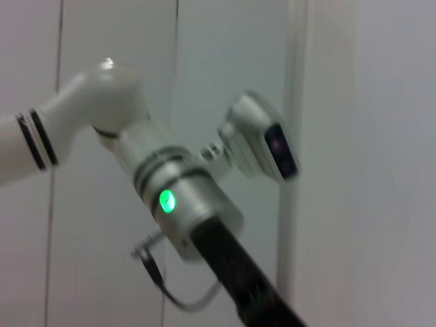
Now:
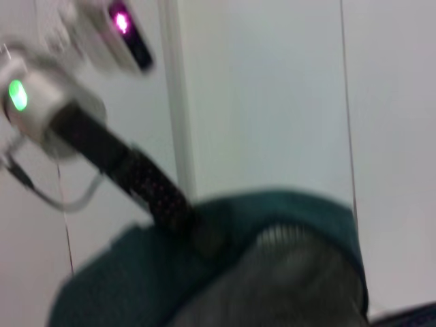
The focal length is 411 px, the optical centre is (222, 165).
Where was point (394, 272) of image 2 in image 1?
out of view
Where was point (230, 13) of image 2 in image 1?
[362, 89]
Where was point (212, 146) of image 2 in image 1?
[323, 216]
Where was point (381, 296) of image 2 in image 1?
out of view
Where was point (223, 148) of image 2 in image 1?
[336, 222]
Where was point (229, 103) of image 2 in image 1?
[349, 178]
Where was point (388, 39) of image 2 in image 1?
out of view
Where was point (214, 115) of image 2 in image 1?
[330, 186]
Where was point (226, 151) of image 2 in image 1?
[338, 226]
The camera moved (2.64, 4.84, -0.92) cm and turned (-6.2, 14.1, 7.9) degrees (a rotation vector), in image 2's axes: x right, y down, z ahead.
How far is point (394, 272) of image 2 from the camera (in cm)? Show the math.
In image 1: out of view, so can't triangulate
Depth ≈ 56.0 cm
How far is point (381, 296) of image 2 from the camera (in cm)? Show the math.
In image 1: out of view, so can't triangulate
Depth ≈ 58.9 cm
